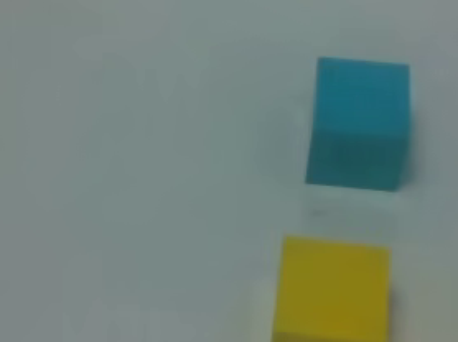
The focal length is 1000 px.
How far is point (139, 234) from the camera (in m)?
0.41
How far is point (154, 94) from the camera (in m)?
0.46
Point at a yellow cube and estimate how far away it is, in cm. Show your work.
Pixel: (331, 311)
Edge pixels: (276, 304), (390, 320)
Apparent span = sqrt((390 - 276)^2 + (320 - 304)^2) = 115 px
True span: about 4.0 cm
Distance from the camera = focal length * true span / apparent span = 1000 * 4.0 / 115 = 34.8 cm
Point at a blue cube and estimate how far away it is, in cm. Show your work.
Pixel: (356, 124)
Edge pixels: (355, 188), (368, 61)
Apparent span = sqrt((368 - 355)^2 + (188 - 61)^2) = 128 px
True span: about 5.4 cm
Distance from the camera = focal length * true span / apparent span = 1000 * 5.4 / 128 = 42.2 cm
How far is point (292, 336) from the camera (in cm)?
35.0
